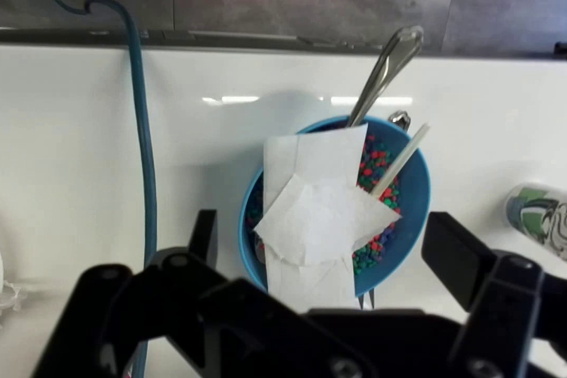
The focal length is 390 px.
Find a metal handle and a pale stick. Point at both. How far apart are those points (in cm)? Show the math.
Metal handle: at (384, 74), depth: about 26.6 cm
Pale stick: at (400, 159), depth: about 30.9 cm
Offset in the image plane: about 6.2 cm
Depth offset = 30.9 - 26.6 = 4.3 cm
Distance = sqrt(offset in the image plane^2 + depth offset^2) = sqrt(6.2^2 + 4.3^2) = 7.5 cm
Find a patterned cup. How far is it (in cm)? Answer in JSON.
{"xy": [542, 215], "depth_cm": 40.8}
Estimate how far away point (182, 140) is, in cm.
32.2
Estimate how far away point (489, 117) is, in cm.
40.6
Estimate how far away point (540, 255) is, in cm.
51.6
